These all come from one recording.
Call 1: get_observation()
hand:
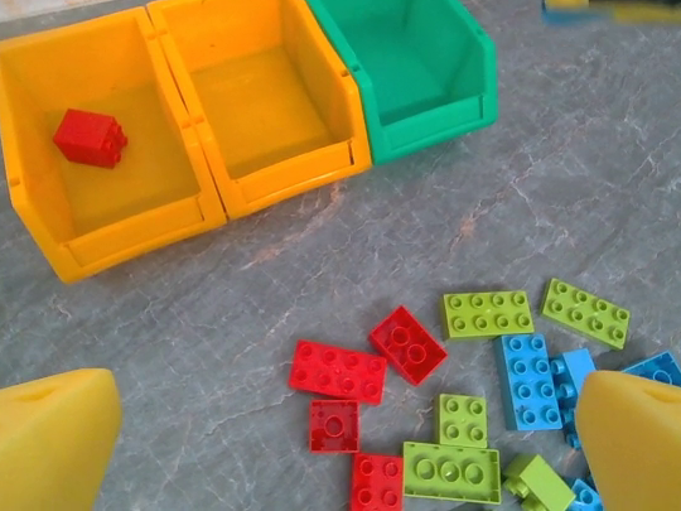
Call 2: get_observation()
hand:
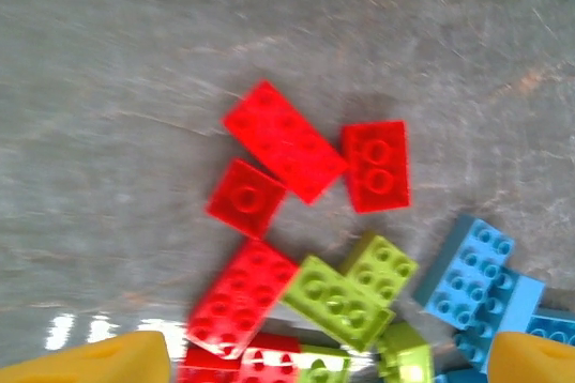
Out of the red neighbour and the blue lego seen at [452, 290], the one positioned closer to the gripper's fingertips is the red neighbour.
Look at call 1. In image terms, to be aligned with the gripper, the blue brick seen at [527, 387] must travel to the left.
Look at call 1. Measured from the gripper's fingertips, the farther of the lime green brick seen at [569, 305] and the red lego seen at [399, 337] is the lime green brick.
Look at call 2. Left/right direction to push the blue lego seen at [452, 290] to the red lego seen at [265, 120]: left.
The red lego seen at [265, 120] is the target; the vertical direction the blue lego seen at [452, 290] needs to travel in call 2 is up.
